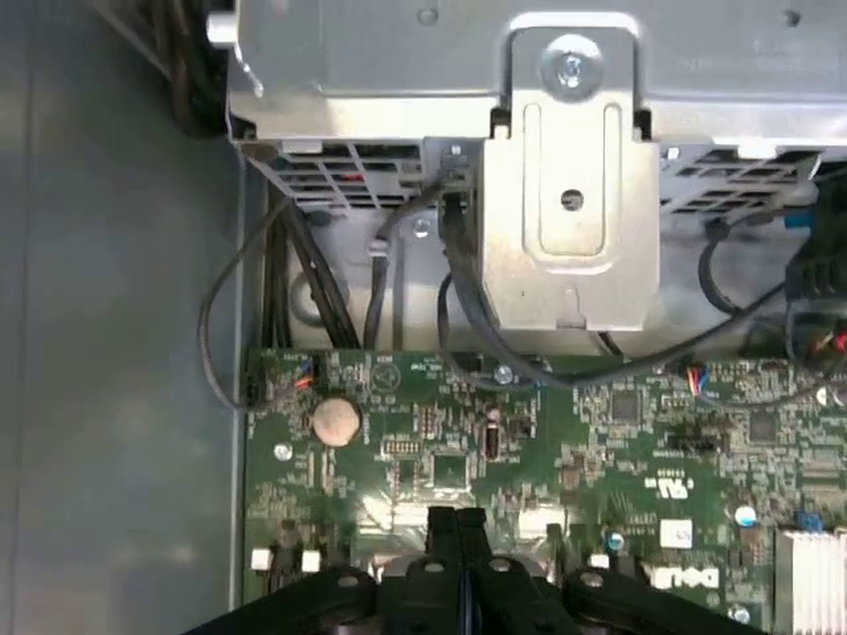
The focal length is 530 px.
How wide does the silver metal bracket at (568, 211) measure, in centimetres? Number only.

4.8

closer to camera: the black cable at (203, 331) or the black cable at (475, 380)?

black cable at (203, 331)

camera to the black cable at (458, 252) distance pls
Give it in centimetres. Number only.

15.6

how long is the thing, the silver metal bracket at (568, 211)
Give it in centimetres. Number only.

8.3

